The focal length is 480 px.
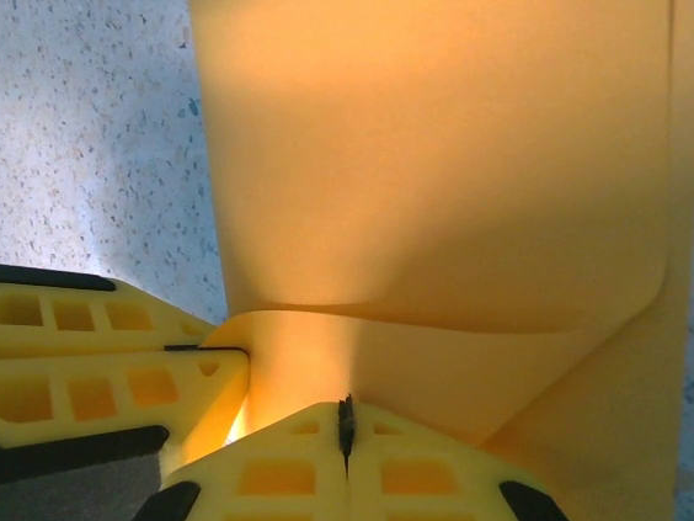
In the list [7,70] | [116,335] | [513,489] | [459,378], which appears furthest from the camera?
[7,70]

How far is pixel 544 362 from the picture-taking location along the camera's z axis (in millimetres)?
74

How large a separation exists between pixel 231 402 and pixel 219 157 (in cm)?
5.9

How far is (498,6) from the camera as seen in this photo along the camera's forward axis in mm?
69

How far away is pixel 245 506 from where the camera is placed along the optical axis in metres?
0.059

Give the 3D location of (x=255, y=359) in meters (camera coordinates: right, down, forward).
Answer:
(-0.022, 0.024, 0.116)

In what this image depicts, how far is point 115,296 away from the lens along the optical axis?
4.47 inches

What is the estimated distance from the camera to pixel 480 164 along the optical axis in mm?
76

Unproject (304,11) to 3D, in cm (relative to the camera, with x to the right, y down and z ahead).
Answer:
(-0.8, -4.9, 9.3)

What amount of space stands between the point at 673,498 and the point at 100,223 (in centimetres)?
17.7

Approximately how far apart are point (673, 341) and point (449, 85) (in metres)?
0.049

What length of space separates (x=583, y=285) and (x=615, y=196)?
0.013 meters

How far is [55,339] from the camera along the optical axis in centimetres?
9.4

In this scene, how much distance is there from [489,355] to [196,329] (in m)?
0.072

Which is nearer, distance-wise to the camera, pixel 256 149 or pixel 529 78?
pixel 529 78

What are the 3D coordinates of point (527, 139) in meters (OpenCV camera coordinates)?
(0.027, -0.018, 0.071)

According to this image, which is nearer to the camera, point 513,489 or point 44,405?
point 513,489

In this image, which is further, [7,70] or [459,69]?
[7,70]

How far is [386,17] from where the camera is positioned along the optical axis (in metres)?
0.081

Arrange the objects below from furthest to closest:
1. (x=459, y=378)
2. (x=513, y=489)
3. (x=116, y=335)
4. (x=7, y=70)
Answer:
(x=7, y=70) → (x=116, y=335) → (x=459, y=378) → (x=513, y=489)

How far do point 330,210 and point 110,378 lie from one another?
5.4cm

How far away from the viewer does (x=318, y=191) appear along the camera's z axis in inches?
3.89

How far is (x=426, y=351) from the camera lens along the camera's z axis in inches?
3.41
